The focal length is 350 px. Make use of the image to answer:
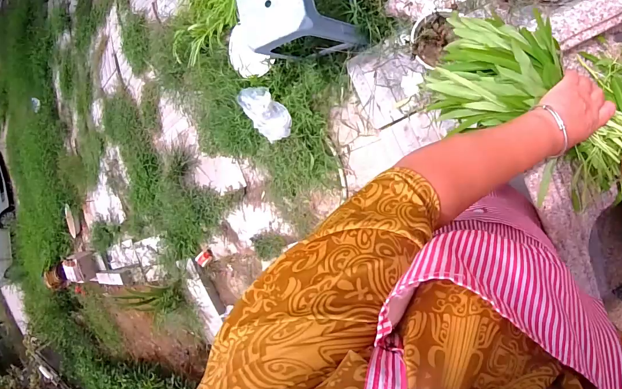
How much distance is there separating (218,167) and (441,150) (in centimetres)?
166.1

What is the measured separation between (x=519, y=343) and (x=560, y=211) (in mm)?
339

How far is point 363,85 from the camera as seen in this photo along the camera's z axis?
4.192 feet

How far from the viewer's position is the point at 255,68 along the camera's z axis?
4.660 ft

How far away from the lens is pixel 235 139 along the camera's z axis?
5.460ft

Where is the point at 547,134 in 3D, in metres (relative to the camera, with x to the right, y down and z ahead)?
(0.255, -0.064, 0.319)

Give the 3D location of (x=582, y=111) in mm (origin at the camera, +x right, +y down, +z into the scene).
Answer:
(317, -98, 319)

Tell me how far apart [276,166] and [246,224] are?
1.371 feet

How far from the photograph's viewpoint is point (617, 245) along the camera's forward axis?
52.7 centimetres

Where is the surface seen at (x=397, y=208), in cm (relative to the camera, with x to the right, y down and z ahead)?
(6.3, 1.1, 25.5)

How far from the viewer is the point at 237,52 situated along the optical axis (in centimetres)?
144.9

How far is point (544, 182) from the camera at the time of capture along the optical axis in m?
0.421

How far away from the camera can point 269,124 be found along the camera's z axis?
1482 mm

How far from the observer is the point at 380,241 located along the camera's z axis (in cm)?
23.6

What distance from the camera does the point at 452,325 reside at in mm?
190

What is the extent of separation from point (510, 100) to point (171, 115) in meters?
1.952

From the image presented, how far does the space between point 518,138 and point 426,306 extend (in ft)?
0.707
